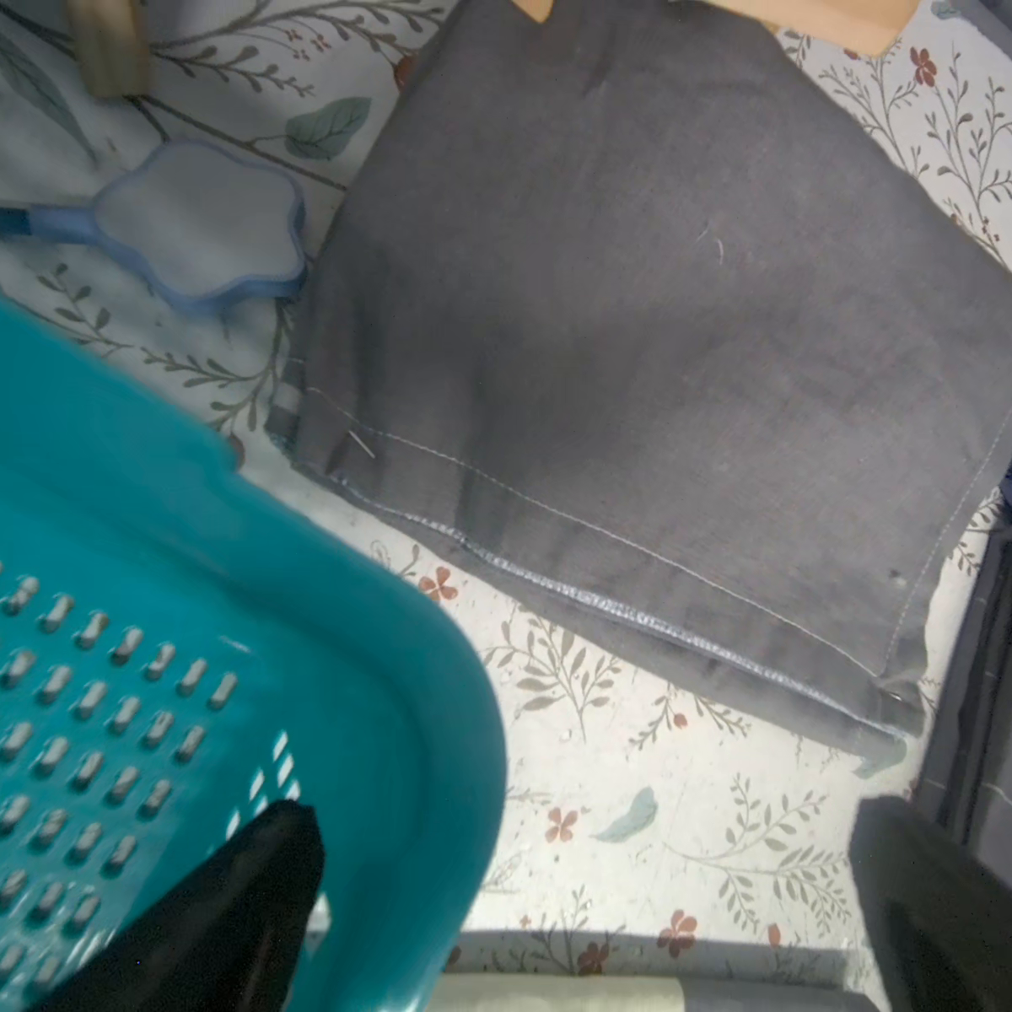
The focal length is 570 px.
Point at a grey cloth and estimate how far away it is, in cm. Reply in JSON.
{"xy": [678, 374], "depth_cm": 17.7}
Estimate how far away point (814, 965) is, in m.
0.24
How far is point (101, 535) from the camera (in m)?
0.15
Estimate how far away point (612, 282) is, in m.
0.17
